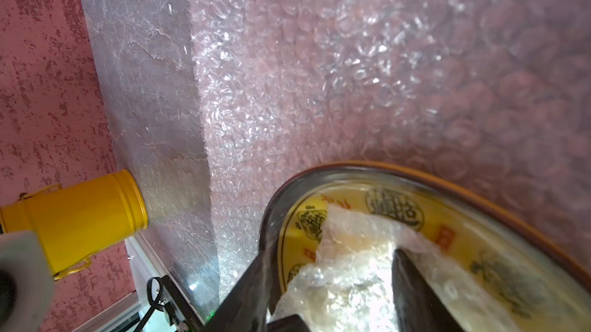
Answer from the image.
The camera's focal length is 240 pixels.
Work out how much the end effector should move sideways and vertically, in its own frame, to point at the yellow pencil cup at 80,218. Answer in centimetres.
left: 30.9 centimetres; down: 13.0 centimetres

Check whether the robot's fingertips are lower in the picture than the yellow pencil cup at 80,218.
yes

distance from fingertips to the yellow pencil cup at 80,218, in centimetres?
about 36.8 centimetres

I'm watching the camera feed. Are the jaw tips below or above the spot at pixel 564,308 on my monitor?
above

